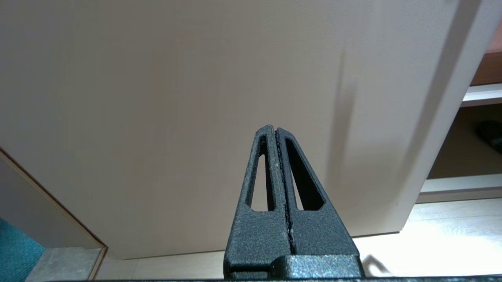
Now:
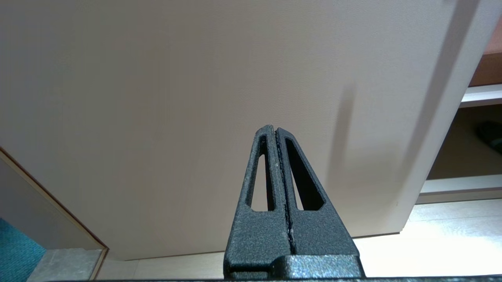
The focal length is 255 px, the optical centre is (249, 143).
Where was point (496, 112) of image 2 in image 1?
[496, 111]
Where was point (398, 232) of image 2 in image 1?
[398, 232]
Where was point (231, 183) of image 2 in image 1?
[231, 182]
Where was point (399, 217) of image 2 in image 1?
[399, 216]
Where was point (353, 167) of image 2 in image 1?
[354, 166]
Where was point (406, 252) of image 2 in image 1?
[406, 251]
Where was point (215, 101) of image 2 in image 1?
[215, 100]
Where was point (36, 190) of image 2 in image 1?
[35, 190]
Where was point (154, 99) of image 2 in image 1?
[154, 98]
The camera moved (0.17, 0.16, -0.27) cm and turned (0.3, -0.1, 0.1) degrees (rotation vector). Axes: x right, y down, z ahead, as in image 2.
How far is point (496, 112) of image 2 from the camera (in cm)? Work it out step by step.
Match in image 1: (496, 111)
Lens distortion: small
Without the rotation = (496, 111) rotated by (-0.3, 0.1, -0.1) degrees = (497, 112)
Disparity in x = 497 - 496 = 1 px, too small to triangulate
Depth ≈ 102.4 cm
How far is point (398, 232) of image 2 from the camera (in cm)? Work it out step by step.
Match in image 1: (398, 232)
Lens distortion: small
Without the rotation = (398, 232) rotated by (-0.3, 0.1, -0.1) degrees = (399, 233)
Disparity in x = 399 - 398 = 1 px, too small to triangulate
Depth ≈ 80.6 cm
